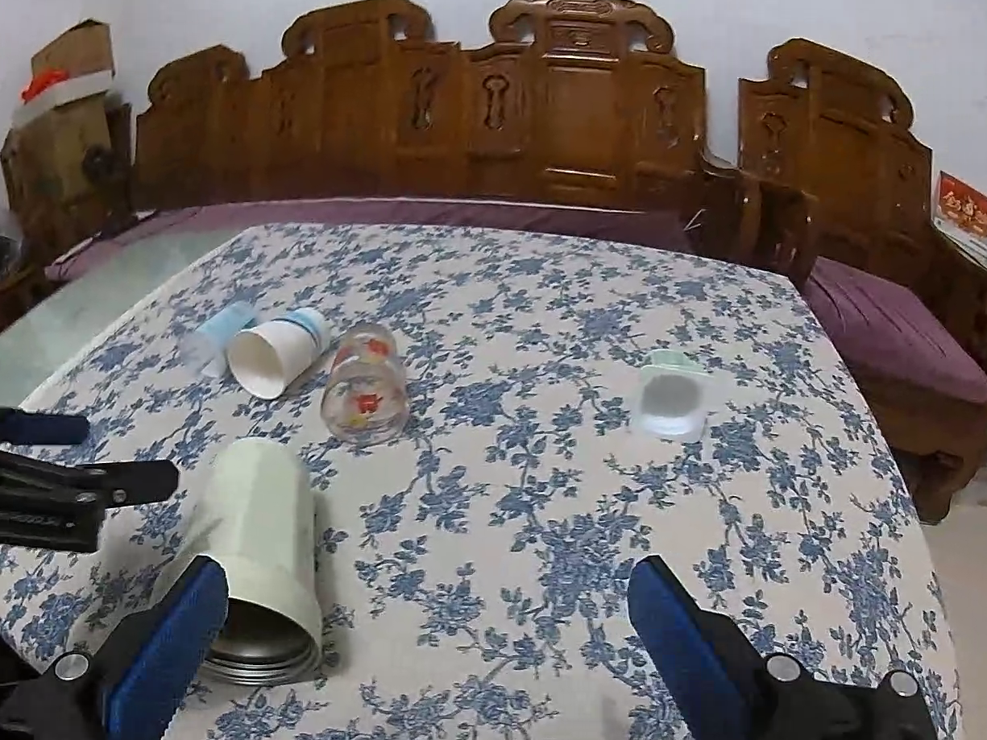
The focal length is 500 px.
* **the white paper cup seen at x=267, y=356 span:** 10 centimetres
